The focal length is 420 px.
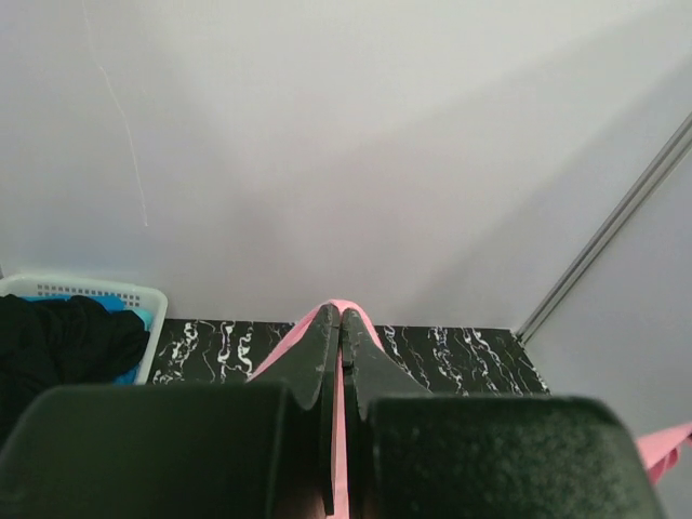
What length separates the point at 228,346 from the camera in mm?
845

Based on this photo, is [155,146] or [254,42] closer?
[254,42]

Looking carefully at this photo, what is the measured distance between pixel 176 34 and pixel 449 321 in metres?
0.851

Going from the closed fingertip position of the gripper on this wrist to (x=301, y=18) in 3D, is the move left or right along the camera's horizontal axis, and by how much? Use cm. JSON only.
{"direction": "left", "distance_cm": 5.9}

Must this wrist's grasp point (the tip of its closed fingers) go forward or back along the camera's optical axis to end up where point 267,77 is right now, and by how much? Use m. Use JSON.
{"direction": "forward", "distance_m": 0.437}

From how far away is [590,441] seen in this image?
3.2 cm

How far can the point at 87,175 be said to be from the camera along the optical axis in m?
0.622

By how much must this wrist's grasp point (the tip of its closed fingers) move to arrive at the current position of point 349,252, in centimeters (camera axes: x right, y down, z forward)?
(0.6, -4.1, 69.4)

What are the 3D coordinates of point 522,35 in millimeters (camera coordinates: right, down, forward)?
(263, -343, 627)

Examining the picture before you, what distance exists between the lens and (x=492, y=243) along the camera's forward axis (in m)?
0.920

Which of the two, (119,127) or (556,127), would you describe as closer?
(119,127)

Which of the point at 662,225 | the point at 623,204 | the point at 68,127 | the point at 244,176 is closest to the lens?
the point at 68,127

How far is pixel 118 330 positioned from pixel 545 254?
2.925 feet

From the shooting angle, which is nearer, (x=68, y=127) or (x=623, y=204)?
(x=68, y=127)

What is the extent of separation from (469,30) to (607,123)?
355mm

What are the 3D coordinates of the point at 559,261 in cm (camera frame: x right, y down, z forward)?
(51.2, -0.6, 101.4)

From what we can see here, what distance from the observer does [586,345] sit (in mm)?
992

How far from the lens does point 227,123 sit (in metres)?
0.618

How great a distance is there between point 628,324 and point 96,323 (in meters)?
1.021

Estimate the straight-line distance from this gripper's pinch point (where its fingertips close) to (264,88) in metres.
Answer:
0.534

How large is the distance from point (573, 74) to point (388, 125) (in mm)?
321

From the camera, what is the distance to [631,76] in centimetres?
71.6

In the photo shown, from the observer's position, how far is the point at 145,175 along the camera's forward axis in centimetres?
64.2

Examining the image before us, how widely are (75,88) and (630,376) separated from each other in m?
1.121

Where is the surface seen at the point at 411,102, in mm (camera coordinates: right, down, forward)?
(100, -253, 658)

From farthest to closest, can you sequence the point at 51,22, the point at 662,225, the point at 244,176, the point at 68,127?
the point at 662,225
the point at 244,176
the point at 68,127
the point at 51,22

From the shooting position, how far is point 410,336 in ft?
3.350
